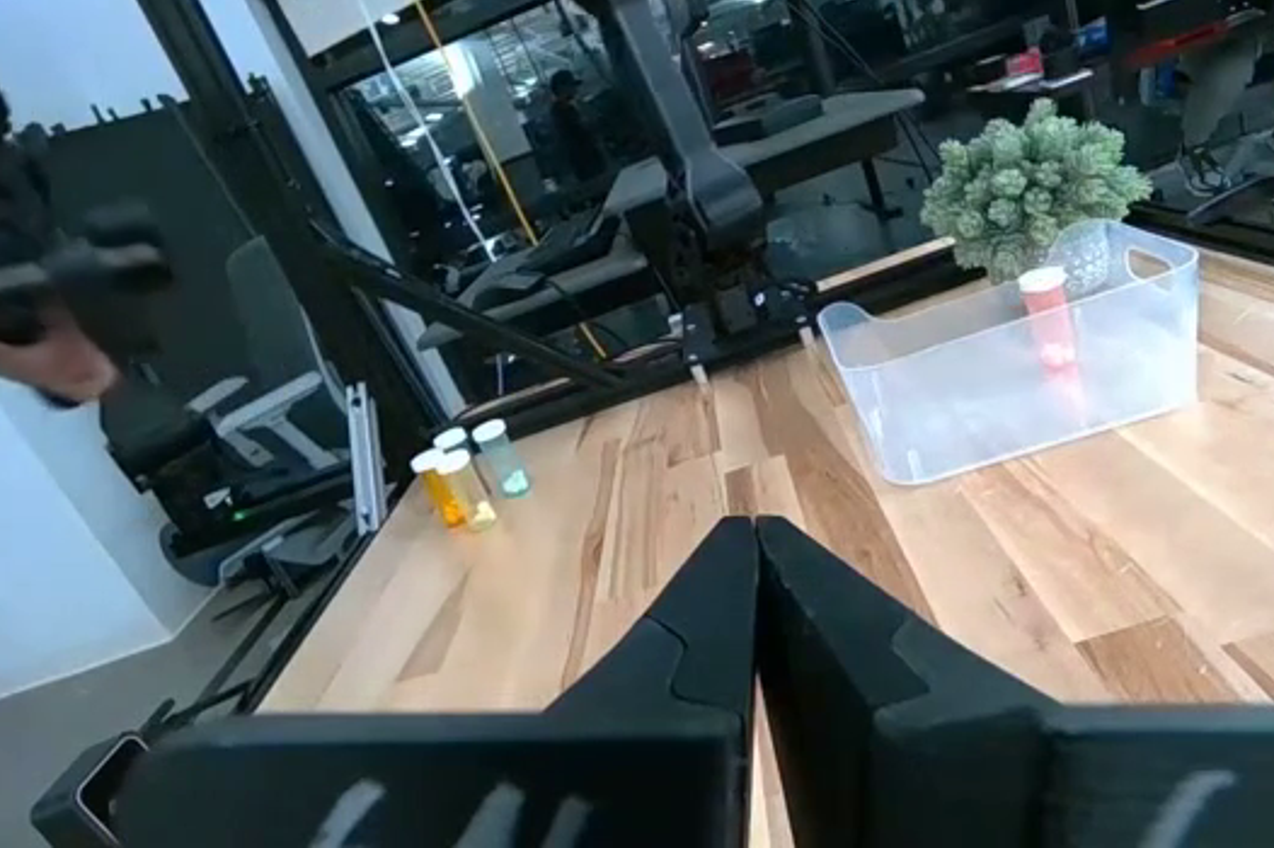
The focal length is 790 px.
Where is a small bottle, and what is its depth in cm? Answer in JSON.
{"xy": [502, 459], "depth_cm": 64.1}
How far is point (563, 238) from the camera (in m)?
1.32
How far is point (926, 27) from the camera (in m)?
3.32
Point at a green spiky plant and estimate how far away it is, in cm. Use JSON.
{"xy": [1040, 178], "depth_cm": 54.8}
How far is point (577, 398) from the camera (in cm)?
76.5
